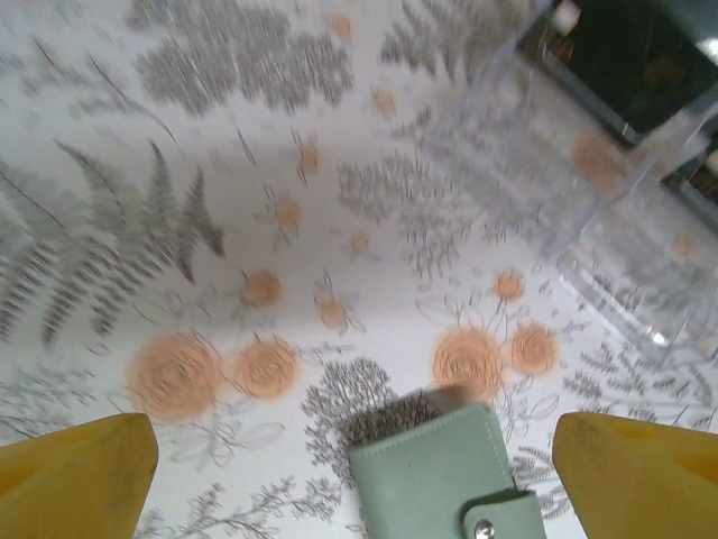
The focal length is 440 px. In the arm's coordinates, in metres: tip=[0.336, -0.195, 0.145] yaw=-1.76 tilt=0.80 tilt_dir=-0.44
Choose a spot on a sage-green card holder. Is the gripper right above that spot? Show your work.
Sage-green card holder: at (432, 482)
Spot straight below the gripper: (305, 420)
Gap right in the picture ≈ 0.058 m
Gap up in the picture ≈ -0.028 m
Picture right, in the arm's axes = (cos(yaw), sin(yaw)) = (cos(-1.76), sin(-1.76)) = (-0.188, -0.982)
Picture up, in the arm's axes = (-sin(yaw), cos(yaw)) = (0.982, -0.188)
Move = gap right * picture right + gap up * picture up = 0.058 * (-0.188, -0.982) + (-0.028) * (0.982, -0.188) = (-0.038, -0.052) m
New position = tip + move = (0.336, -0.195) + (-0.038, -0.052) = (0.298, -0.247) m
Distance to move = sqrt((-0.038)^2 + (-0.052)^2) = 0.064 m
Lined up (within 0.02 m)? 0.064 >= 0.02, so no
